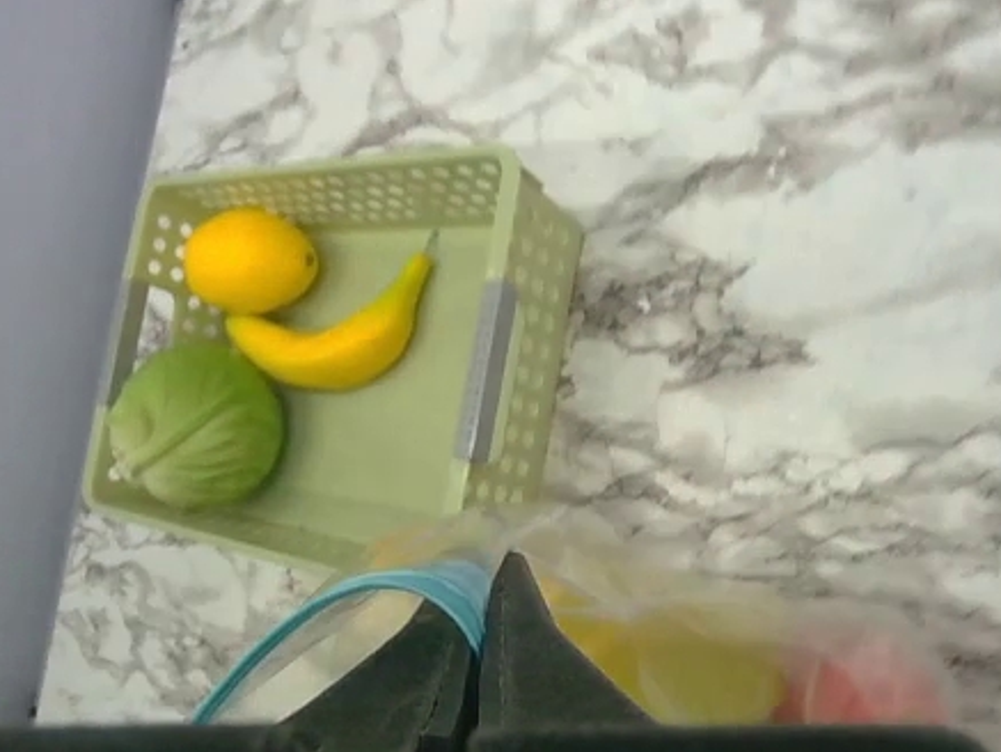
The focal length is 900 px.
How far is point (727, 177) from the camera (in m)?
0.437
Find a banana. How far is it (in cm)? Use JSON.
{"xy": [335, 358], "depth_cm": 51.6}
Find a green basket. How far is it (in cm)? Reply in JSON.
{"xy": [413, 448], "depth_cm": 51.7}
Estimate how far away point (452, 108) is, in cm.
54.1
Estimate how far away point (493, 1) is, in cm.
53.5
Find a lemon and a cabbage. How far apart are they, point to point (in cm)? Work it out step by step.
Lemon: at (250, 264), depth ≈ 53.6 cm
Cabbage: at (193, 425), depth ≈ 51.4 cm
Gap across the image ≈ 10.0 cm
Depth gap = 53.6 - 51.4 = 2.2 cm
Straight-line distance = sqrt(gap across the image^2 + depth gap^2) = sqrt(10.0^2 + 2.2^2) = 10.2 cm
